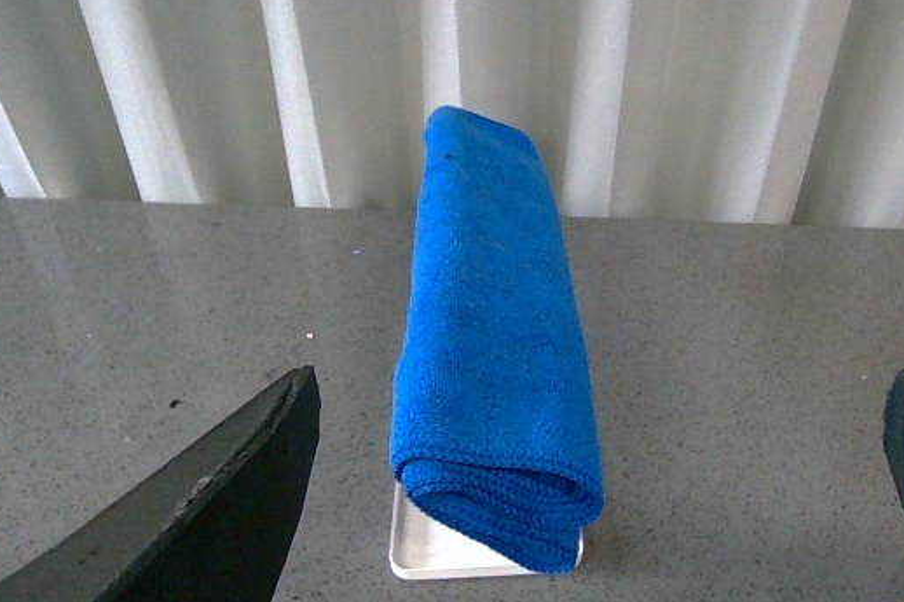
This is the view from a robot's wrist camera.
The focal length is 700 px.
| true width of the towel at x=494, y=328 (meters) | 0.094 |
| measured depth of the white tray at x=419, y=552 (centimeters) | 38.6 |
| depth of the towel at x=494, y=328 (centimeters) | 34.7 |
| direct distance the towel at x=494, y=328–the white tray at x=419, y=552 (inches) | 5.6 |
